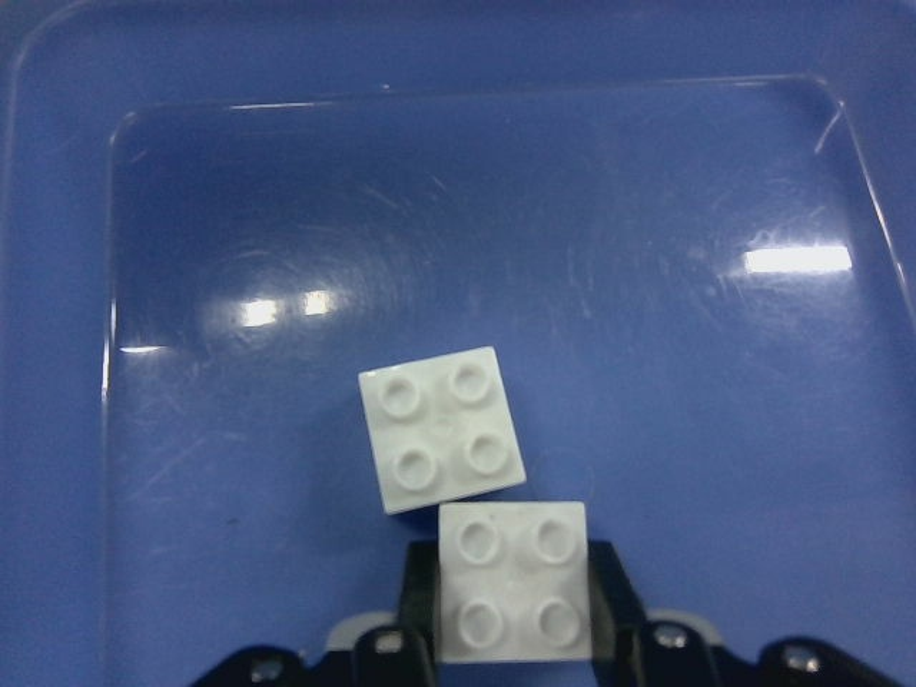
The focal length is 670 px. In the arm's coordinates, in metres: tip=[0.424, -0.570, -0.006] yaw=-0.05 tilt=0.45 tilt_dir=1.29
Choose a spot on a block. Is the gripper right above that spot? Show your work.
Block: pixel (444, 440)
Spot straight below the gripper: (509, 583)
Error right in the picture ≈ -0.018 m
Error up in the picture ≈ 0.031 m
Picture right, in the arm's axes = (cos(yaw), sin(yaw)) = (cos(-0.05), sin(-0.05)) = (0.999, -0.050)
Picture up, in the arm's axes = (-sin(yaw), cos(yaw)) = (0.050, 0.999)
Move = error right * picture right + error up * picture up = -0.018 * (0.999, -0.050) + 0.031 * (0.050, 0.999) = (-0.016, 0.032) m
Target = tip + move = (0.424, -0.570) + (-0.016, 0.032) = (0.408, -0.538) m
Distance to move = sqrt((-0.016)^2 + 0.032^2) = 0.036 m
Lined up (within 0.02 m)? 0.036 >= 0.02, so no
